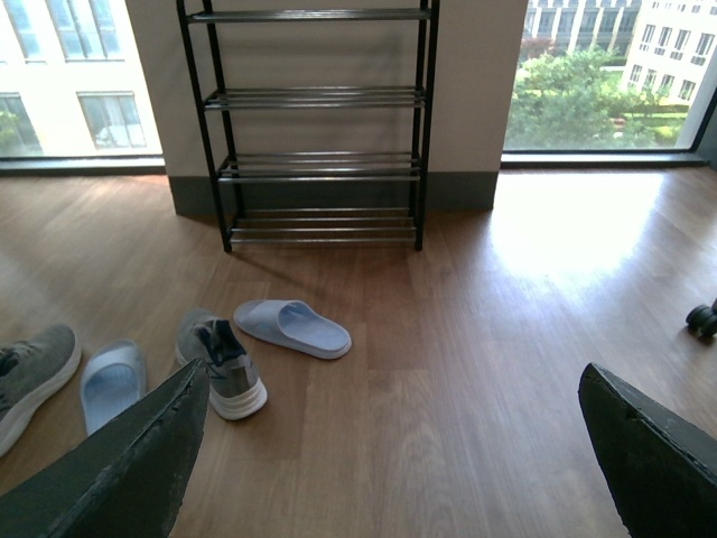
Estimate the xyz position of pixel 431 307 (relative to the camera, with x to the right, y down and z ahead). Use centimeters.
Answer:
(15.3, 7.0, 94.3)

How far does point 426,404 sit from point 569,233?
0.767 metres

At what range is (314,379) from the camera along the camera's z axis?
0.778 m

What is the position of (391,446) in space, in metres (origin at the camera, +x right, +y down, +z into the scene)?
(0.049, 0.258, 0.668)

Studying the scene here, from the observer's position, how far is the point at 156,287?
0.999 m

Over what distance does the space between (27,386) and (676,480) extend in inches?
34.29

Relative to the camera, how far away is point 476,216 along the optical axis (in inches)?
51.97

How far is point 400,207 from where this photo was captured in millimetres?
1377

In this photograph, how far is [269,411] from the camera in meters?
0.719

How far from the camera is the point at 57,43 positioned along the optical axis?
4.888 feet

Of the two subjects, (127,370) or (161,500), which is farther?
(127,370)

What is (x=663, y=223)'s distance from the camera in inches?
51.16

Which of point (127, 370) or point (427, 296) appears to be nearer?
point (127, 370)

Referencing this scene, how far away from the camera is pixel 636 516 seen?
0.265ft

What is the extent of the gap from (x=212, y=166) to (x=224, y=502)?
79.6 cm

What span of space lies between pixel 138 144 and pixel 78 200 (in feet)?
1.248

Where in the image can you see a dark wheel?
(704, 318)
